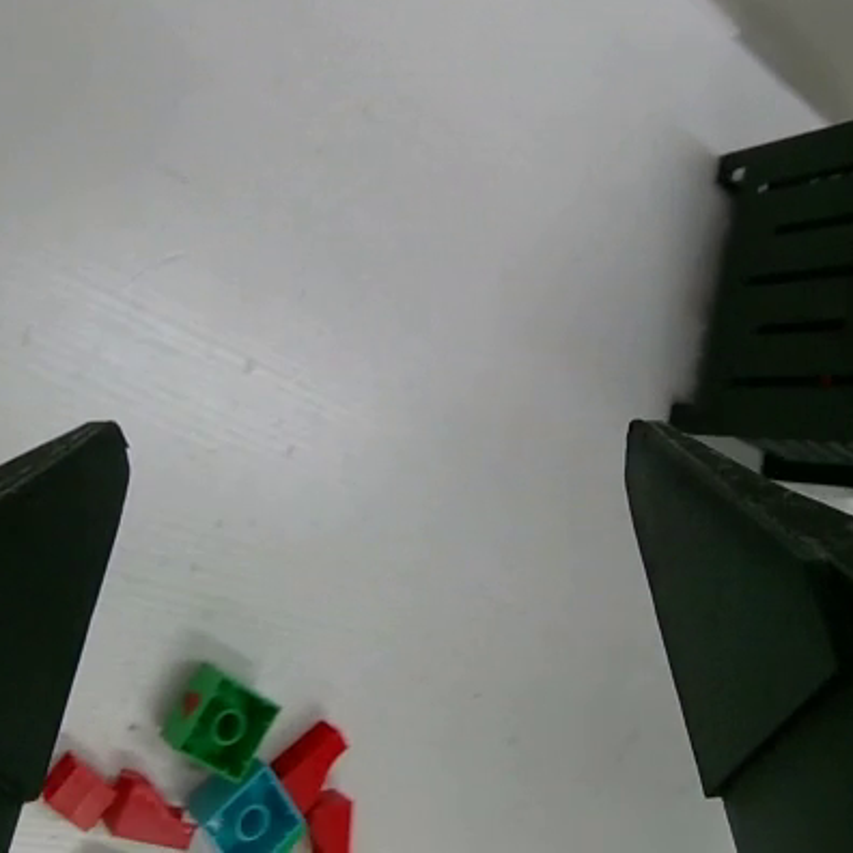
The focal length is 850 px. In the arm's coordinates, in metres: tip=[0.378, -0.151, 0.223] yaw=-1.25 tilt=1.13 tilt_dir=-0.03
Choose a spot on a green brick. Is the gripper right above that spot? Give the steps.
Green brick: pixel (225, 720)
Going straight down, the gripper lands at: (70, 448)
Gap right in the picture ≈ 0.060 m
Gap up in the picture ≈ -0.106 m
Picture right, in the arm's axes = (cos(yaw), sin(yaw)) = (cos(-1.25), sin(-1.25)) = (0.315, -0.949)
Picture up, in the arm's axes = (-sin(yaw), cos(yaw)) = (0.949, 0.315)
Move = gap right × picture right + gap up × picture up = 0.060 × (0.315, -0.949) + (-0.106) × (0.949, 0.315) = (-0.082, -0.090) m
Goal = tip + move = (0.378, -0.151) + (-0.082, -0.090) = (0.296, -0.241) m
Length of the move = √((-0.082)² + (-0.090)²) = 0.122 m
Lined up (within 0.02 m)? 0.122 ≥ 0.02, so no
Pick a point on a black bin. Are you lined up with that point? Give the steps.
Black bin: pixel (841, 315)
Going straight down, the gripper lands at: (70, 448)
Gap right in the picture ≈ 0.356 m
Gap up in the picture ≈ 0.066 m
Picture right, in the arm's axes = (cos(yaw), sin(yaw)) = (cos(-1.25), sin(-1.25)) = (0.315, -0.949)
Picture up, in the arm's axes = (-sin(yaw), cos(yaw)) = (0.949, 0.315)
Move = gap right × picture right + gap up × picture up = 0.356 × (0.315, -0.949) + 0.066 × (0.949, 0.315) = (0.175, -0.317) m
Goal = tip + move = (0.378, -0.151) + (0.175, -0.317) = (0.553, -0.468) m
Length of the move = √(0.175² + (-0.317)²) = 0.362 m
Lined up (within 0.02 m)? 0.362 ≥ 0.02, so no
